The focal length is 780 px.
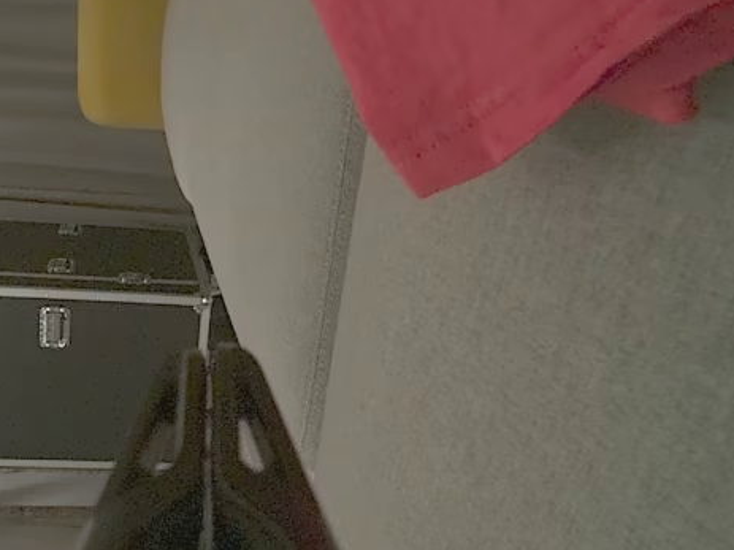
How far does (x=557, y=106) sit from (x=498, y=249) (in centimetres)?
8.1

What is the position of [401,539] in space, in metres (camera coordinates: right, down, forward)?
(0.012, 0.098, 0.292)

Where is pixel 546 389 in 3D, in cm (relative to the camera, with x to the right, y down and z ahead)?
(4.5, 3.0, 21.6)

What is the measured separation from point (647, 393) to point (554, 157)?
0.230 ft

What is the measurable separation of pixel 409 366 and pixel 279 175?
38.8 cm

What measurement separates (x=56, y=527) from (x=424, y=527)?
3.620m

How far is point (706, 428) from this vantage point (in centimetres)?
16.8

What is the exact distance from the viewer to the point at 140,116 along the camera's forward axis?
2716 millimetres

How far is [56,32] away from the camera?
10.839 feet

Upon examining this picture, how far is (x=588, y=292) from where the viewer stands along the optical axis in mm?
204

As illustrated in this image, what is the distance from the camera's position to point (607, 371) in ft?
0.638

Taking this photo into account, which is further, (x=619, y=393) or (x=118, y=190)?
(x=118, y=190)

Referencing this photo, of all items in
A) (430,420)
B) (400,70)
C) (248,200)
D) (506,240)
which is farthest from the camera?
(248,200)

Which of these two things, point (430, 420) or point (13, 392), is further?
point (13, 392)

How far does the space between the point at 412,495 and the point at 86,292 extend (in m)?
2.499

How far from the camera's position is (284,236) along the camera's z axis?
0.651 metres

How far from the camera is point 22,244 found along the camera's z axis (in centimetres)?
297.9

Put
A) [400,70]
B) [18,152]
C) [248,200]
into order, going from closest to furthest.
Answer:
[400,70], [248,200], [18,152]

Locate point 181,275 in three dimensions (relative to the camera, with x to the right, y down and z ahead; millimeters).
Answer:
(-703, -2, 2915)

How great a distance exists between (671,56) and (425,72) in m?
0.061

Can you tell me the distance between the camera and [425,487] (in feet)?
0.910

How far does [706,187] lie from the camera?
0.174m

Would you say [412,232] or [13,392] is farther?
[13,392]
